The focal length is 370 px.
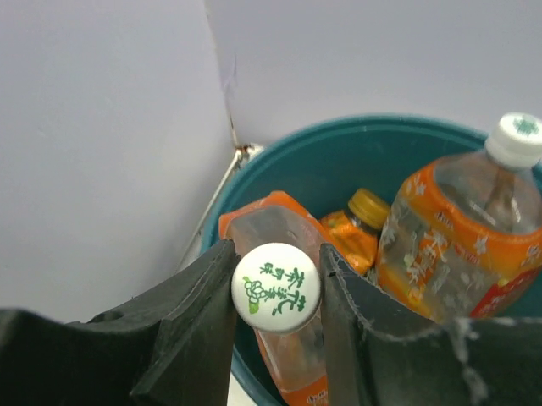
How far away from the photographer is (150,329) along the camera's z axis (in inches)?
2.38

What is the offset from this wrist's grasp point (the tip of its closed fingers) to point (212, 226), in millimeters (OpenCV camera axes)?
(-43, -3, 104)

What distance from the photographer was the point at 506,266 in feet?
0.72

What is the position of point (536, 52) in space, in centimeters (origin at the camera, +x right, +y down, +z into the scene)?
(32.6, -18.6, 43.0)

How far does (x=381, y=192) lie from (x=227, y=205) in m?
0.15

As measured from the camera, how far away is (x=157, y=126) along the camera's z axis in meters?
0.47

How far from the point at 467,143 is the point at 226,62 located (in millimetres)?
420

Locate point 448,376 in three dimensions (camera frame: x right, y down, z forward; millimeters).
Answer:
(16, 16, 32)

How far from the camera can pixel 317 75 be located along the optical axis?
555 mm

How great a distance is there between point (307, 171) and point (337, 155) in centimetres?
2.9

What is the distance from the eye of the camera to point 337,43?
0.51 meters

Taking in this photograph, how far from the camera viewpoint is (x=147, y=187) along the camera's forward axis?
47.9 cm

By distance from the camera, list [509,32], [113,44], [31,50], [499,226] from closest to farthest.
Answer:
[499,226]
[31,50]
[113,44]
[509,32]

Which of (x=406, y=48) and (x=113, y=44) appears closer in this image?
(x=113, y=44)

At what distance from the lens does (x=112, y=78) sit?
0.39 meters

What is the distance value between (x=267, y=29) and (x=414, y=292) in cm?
41.3

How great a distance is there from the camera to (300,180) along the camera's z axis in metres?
0.32

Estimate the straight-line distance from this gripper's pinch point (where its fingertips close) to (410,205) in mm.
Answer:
156

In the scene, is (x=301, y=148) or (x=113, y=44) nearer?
(x=301, y=148)

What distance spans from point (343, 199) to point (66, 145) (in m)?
0.26

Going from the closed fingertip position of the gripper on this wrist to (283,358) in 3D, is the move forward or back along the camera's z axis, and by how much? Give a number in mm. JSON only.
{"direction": "forward", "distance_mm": 23}

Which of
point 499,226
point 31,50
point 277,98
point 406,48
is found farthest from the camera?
point 277,98

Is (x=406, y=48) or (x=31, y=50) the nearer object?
(x=31, y=50)

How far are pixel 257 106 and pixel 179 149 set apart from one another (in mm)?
173

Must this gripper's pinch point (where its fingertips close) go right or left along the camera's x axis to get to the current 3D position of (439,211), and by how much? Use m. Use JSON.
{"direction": "right", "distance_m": 0.111}

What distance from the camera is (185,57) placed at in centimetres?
50.7

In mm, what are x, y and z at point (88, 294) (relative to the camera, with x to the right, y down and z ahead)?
(-201, 101, 411)
